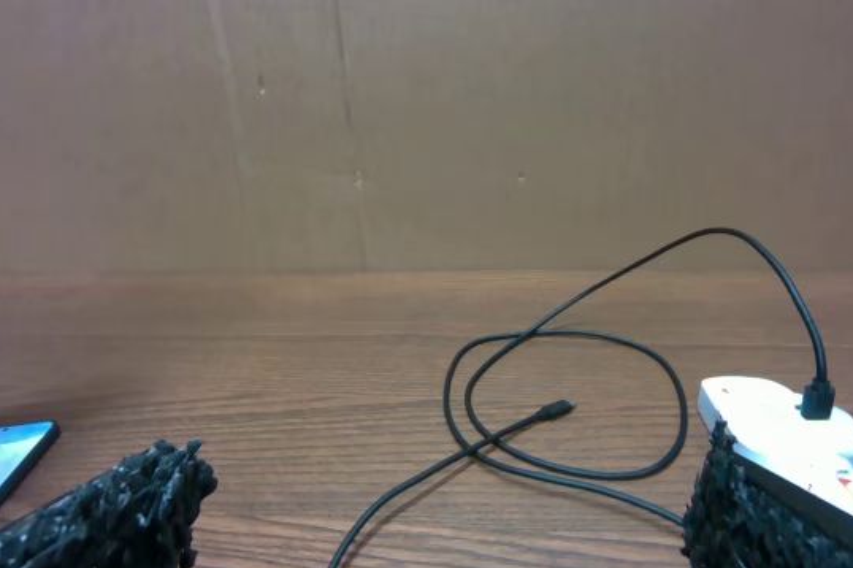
Relative to the TCP, is the black plug at <820, 394> off to the right? Return a boolean.
True
How far in front of the tool tip does the black plug at <820, 394> sit along the tool axis, ignoring sideways offset (cm)?
Approx. 15.9cm
